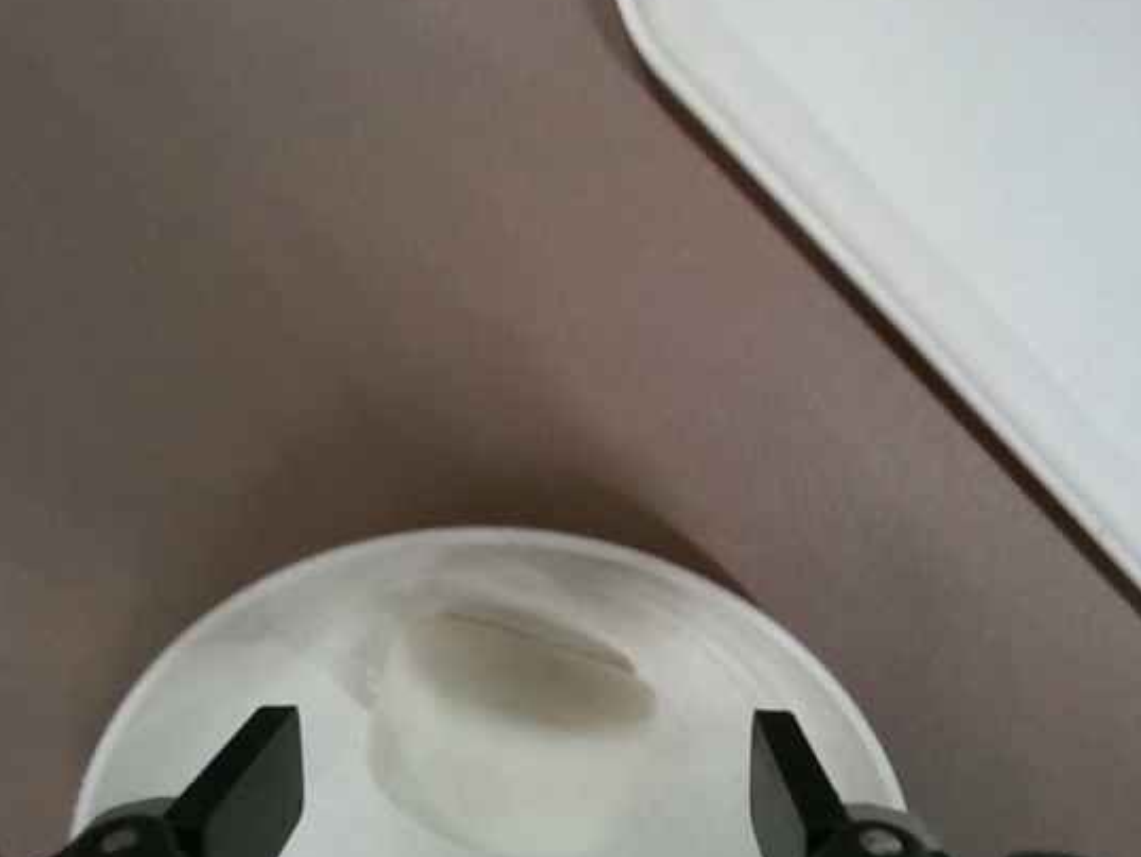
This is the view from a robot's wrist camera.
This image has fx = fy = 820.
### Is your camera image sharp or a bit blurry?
A bit blurry

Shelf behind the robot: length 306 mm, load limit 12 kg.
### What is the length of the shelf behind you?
306 mm

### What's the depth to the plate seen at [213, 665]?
About 0.18 m.

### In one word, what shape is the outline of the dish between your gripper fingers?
Round

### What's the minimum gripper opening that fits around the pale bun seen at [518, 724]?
About 0.07 m.

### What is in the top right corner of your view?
It is a white tray or plate with straight edges and a raised rim.

